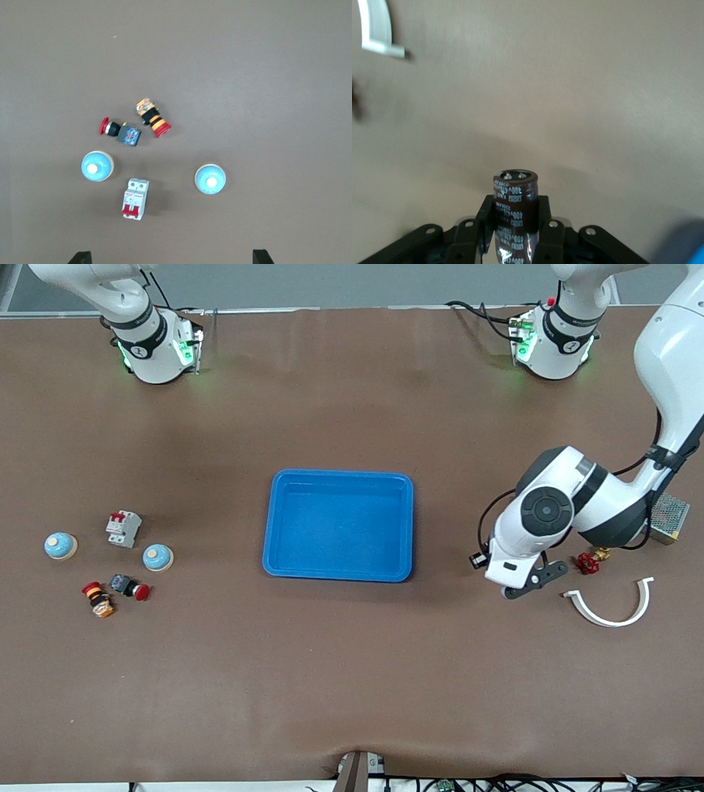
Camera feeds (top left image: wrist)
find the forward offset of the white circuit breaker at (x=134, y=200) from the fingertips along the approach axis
13.8 in or so.
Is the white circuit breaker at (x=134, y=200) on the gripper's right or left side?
For the white circuit breaker at (x=134, y=200), it's left.
